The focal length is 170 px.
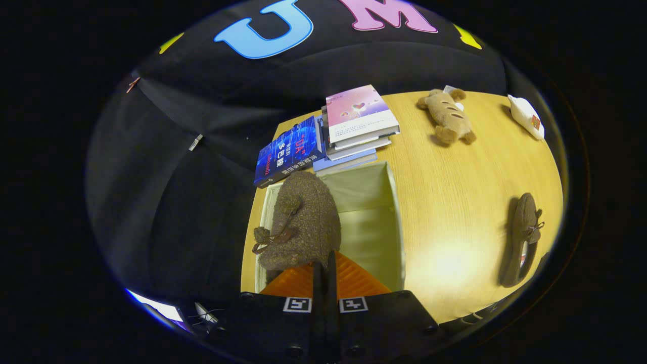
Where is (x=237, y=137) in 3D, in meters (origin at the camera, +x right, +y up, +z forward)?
(-0.521, 0.334, 0.811)

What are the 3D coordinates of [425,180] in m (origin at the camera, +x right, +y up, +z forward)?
(0.217, 0.020, 0.328)

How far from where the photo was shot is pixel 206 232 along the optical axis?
64.2cm

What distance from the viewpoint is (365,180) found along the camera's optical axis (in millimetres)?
237

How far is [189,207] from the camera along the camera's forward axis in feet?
1.930

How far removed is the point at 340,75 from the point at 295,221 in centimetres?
63.7

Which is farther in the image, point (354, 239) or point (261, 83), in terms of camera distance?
point (261, 83)

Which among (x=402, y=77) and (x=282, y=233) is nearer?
(x=282, y=233)

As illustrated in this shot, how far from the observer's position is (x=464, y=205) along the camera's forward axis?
0.262 meters

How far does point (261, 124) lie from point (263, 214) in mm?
720

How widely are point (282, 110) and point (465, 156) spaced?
75.1cm

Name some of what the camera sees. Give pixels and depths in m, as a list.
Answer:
- brown shoe [303,222]: 0.139 m
- wooden table [455,202]: 0.276 m
- open box [376,212]: 0.334 m
- plush toy [447,116]: 0.298 m

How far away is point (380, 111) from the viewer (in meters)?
0.345

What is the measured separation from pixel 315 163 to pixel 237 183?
2.196 feet

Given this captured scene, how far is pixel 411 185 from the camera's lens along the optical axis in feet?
1.108

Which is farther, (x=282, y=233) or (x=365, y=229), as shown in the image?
(x=365, y=229)

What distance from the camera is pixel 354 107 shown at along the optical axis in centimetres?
39.0

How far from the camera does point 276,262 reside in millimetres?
114
